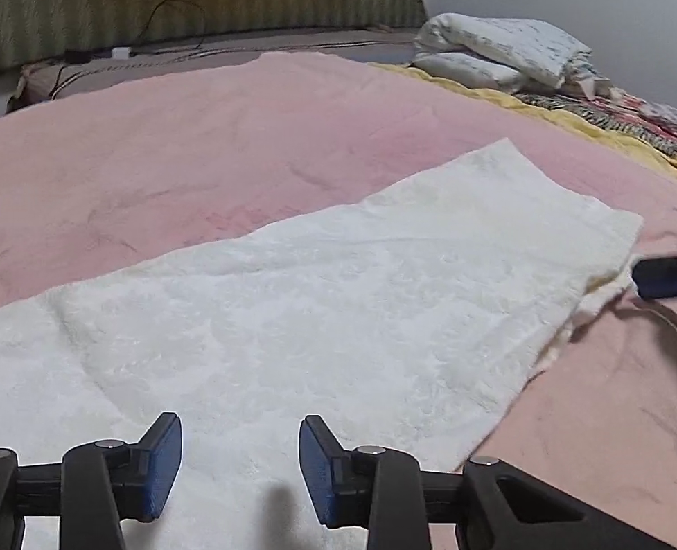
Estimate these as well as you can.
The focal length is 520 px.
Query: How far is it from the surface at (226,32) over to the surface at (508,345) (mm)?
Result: roughly 1641 millimeters
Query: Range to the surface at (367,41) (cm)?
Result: It's 168.1 centimeters away.
